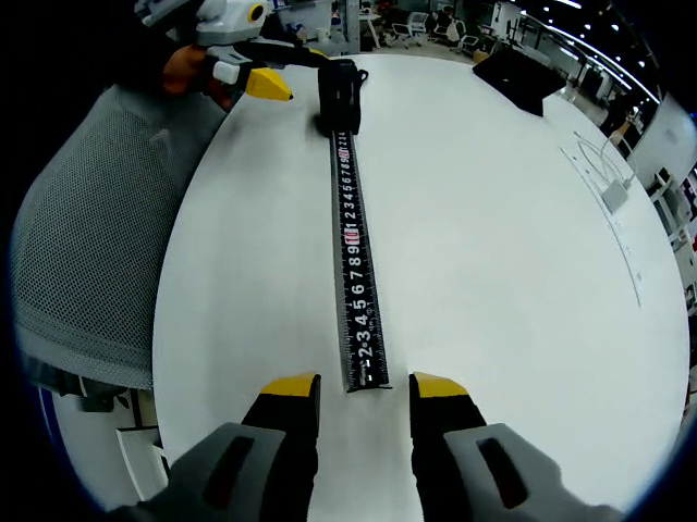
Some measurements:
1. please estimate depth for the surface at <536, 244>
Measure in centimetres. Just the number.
17.2
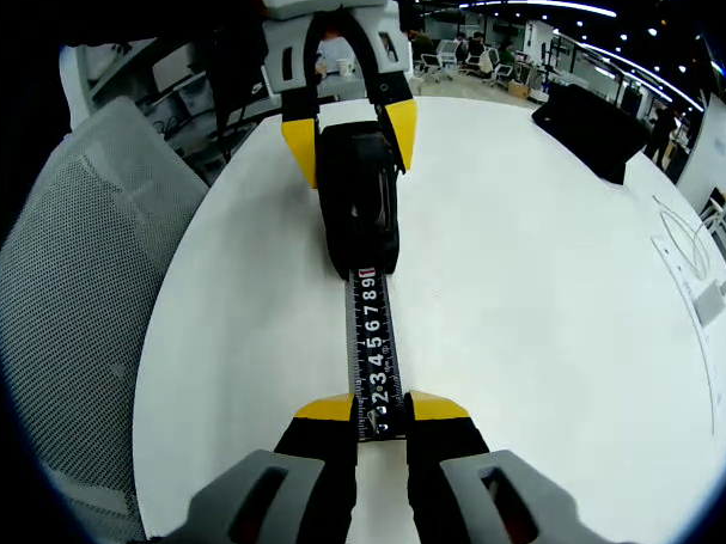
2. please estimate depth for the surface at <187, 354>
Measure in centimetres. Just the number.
14.6
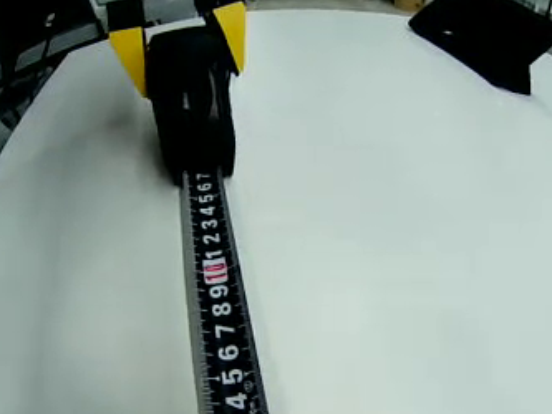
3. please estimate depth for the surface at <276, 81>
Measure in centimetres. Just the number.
32.2
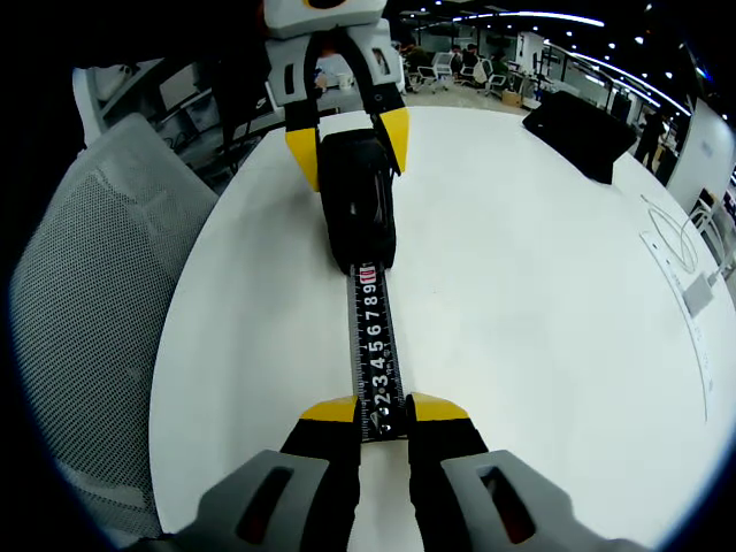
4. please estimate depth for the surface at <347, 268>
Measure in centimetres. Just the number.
16.8
